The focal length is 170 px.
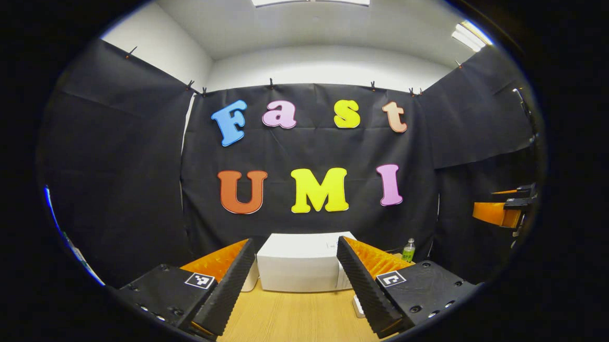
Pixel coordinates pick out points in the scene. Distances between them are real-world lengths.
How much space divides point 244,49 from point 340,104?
5.563 feet

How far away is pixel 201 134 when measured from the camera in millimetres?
1007

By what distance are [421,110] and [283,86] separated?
1.160 meters

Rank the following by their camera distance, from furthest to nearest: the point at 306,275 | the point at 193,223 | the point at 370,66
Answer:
the point at 370,66, the point at 193,223, the point at 306,275

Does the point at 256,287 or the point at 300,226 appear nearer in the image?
the point at 256,287

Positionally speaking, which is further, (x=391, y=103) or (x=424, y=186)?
(x=391, y=103)

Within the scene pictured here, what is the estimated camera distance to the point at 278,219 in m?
0.983

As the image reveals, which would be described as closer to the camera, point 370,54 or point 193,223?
point 193,223

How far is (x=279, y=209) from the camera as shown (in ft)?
3.266

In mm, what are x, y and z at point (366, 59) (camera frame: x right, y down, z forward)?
(739, -1466, 1444)

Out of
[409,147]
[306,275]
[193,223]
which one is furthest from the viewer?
[409,147]

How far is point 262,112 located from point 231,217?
0.834 metres

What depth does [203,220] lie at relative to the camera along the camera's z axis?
91.7 centimetres

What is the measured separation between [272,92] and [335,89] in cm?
49.2

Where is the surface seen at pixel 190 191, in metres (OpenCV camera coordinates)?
(-0.758, 0.159, 0.924)

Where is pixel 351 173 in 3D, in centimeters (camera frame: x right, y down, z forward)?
(30.7, 1.6, 106.0)

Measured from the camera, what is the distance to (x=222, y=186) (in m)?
0.978

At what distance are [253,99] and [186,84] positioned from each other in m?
0.599

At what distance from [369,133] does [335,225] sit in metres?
0.747

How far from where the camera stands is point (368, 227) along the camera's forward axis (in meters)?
0.983

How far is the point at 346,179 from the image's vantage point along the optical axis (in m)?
1.052

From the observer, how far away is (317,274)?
1.723 feet

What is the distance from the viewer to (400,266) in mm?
82
